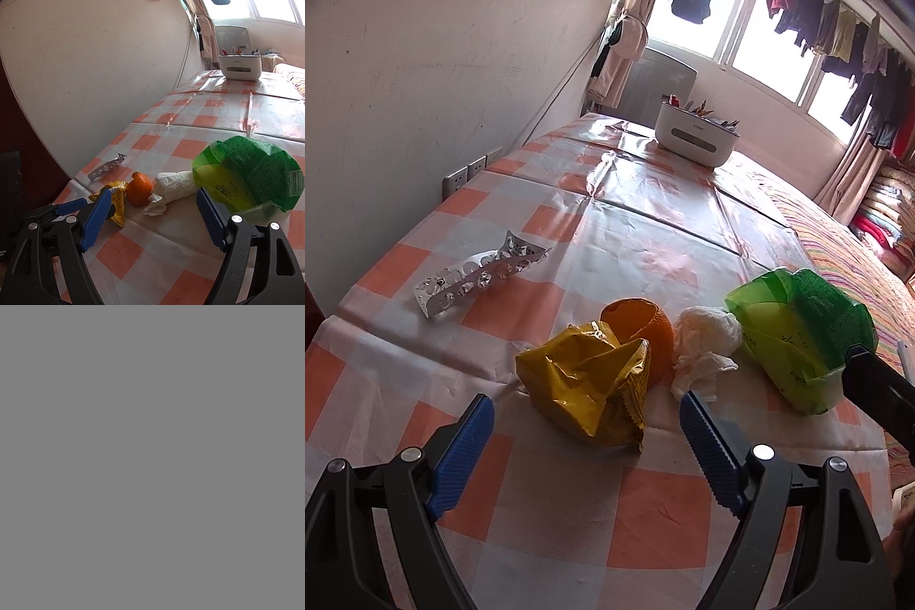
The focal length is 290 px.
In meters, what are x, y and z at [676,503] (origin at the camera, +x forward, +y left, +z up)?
(0.123, -0.037, -0.104)

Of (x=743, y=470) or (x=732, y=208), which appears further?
(x=732, y=208)

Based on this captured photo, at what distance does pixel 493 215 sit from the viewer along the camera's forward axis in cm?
24.2

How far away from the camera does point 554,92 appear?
2.699ft

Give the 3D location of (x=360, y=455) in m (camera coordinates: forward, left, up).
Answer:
(0.085, 0.120, -0.072)

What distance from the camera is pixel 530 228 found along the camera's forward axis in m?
0.245

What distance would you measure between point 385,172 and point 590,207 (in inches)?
12.97

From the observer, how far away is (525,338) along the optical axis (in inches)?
6.54

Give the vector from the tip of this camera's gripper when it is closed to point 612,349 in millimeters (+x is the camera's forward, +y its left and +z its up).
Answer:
(5, -12, 20)

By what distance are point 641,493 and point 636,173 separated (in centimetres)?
43.2

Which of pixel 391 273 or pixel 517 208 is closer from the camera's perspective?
pixel 391 273

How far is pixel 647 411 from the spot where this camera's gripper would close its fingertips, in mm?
48

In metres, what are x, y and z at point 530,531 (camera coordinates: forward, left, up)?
(0.095, 0.033, -0.100)

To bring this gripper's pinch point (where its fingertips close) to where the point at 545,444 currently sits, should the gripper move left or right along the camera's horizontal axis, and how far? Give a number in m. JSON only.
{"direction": "left", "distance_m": 0.020}

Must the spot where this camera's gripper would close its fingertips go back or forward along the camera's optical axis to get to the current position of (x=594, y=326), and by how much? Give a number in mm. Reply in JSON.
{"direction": "forward", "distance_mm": 20}

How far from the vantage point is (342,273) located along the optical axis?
281 millimetres

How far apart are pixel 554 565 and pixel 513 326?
0.450 ft

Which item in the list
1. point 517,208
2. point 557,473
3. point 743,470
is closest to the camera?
point 743,470

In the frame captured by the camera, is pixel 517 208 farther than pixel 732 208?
No

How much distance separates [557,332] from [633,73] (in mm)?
2048

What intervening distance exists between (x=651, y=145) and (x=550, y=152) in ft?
1.054

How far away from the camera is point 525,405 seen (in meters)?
0.138

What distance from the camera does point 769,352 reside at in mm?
194

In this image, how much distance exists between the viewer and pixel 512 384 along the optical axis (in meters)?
0.143

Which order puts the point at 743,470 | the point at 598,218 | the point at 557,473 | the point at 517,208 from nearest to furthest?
the point at 743,470
the point at 557,473
the point at 517,208
the point at 598,218

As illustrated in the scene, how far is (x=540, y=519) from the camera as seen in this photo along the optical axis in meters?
0.101

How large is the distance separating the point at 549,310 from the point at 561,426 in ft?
0.267
